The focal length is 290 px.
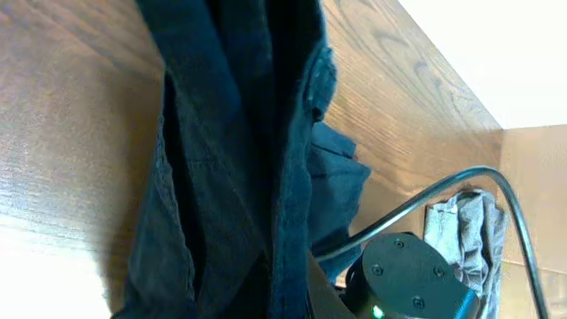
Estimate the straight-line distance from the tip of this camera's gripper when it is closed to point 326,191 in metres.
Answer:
0.298

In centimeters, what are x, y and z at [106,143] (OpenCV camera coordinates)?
(-15.2, -1.5, 24.3)

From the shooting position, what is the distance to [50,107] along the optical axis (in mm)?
220

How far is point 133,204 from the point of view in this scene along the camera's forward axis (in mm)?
255

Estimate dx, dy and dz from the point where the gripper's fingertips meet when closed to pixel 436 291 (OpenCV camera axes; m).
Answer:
(0.088, 0.042, 0.069)

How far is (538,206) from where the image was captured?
800mm

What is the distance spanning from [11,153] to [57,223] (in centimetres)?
6.0

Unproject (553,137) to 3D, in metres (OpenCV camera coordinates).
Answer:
(0.772, -0.065, 0.821)

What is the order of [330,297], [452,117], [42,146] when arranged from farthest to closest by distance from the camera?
[452,117] → [42,146] → [330,297]

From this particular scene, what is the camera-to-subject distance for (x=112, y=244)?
24.6 centimetres

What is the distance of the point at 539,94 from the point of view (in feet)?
2.259

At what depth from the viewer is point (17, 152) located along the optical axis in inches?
8.19

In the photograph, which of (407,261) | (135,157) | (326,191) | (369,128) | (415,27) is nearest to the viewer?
(407,261)

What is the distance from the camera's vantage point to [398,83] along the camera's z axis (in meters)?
0.527

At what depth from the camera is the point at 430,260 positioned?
17.8 cm

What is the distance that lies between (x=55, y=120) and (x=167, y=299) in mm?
166

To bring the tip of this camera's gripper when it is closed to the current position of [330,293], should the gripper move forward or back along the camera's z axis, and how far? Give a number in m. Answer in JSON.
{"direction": "back", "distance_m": 0.029}

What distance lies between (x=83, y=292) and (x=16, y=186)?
0.098 metres

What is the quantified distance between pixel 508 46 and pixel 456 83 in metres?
0.134

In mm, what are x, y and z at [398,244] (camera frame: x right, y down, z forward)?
(74, 55, 187)

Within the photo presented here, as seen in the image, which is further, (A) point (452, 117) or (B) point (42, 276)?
(A) point (452, 117)

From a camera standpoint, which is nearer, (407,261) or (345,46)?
(407,261)

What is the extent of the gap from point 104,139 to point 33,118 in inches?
1.90

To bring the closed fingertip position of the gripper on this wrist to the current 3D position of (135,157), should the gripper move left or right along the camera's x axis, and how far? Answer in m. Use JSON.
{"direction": "left", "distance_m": 0.134}

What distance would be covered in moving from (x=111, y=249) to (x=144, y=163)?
7.9cm

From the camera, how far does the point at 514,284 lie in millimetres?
792

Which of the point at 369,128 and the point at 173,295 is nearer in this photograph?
the point at 173,295
